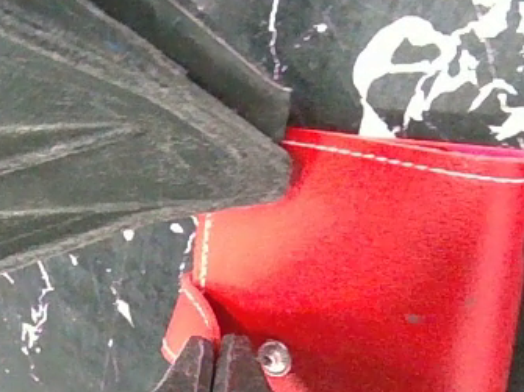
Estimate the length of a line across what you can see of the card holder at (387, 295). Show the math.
True size ~ 7.2 cm
Opposite edges: (190, 274), (520, 306)
Apparent size = sqrt((520 - 190)**2 + (306 - 274)**2) = 332 px
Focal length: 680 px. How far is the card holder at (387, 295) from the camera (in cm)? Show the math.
Distance = focal length * true size / apparent size = 680 * 7.2 / 332 = 14.7 cm
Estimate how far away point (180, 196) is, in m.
0.132
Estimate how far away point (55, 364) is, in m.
0.262
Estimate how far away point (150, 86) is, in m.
0.107
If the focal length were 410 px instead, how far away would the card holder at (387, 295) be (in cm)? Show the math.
Distance = focal length * true size / apparent size = 410 * 7.2 / 332 = 8.9 cm
